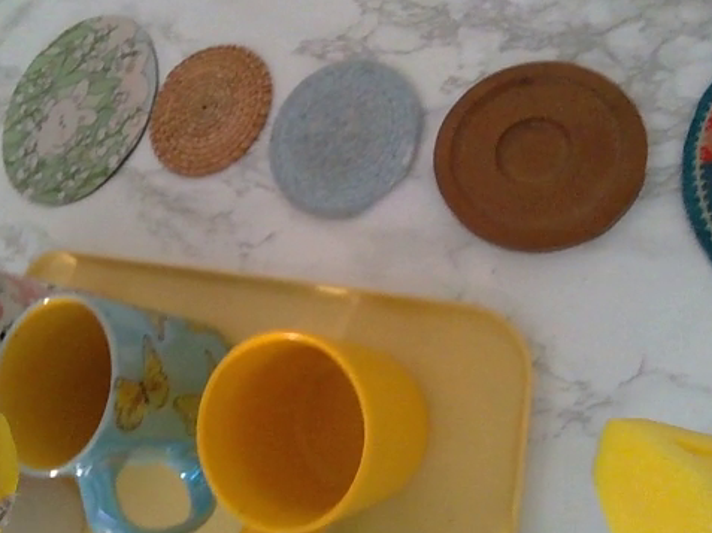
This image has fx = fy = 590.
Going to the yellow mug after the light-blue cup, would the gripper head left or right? right
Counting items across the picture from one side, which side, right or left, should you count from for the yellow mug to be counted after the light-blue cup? left
